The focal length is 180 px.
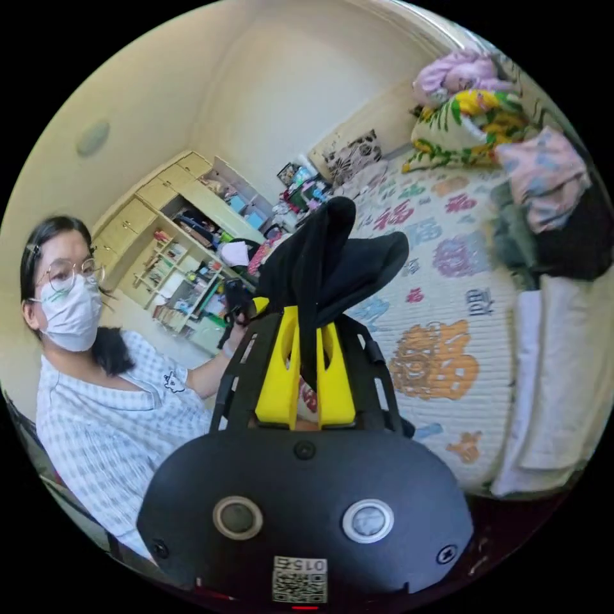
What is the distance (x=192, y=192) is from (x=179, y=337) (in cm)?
243.0

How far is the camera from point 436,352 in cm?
30.5

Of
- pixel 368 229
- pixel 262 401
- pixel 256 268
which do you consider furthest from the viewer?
pixel 256 268

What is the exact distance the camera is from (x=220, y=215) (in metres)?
2.540

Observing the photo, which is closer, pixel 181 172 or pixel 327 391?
pixel 327 391

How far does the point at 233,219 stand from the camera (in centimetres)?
266.3

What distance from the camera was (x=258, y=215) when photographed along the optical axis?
3088 millimetres

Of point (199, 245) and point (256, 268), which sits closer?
point (256, 268)

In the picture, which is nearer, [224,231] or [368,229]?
[368,229]

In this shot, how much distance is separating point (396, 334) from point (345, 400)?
399 millimetres

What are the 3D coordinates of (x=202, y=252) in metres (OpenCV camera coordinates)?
(-1.721, -0.940, 2.541)

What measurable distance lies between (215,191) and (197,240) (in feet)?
3.449

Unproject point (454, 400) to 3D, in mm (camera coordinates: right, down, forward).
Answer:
(254, 156, 225)

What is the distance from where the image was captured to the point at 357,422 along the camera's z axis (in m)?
0.058

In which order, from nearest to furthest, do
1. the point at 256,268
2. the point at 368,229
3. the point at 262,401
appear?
the point at 262,401 → the point at 368,229 → the point at 256,268

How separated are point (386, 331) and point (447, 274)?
224 millimetres

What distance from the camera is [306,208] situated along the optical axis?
220.3 centimetres

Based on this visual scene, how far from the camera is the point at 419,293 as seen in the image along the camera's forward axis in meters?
0.415

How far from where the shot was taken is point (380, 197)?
38.39 inches

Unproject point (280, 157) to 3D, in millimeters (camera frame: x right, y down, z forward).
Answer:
(-397, -2201, 2001)

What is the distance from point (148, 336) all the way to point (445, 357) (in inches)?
135.92

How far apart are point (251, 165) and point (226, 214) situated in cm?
91.3

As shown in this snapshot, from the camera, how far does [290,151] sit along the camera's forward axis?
188.8cm
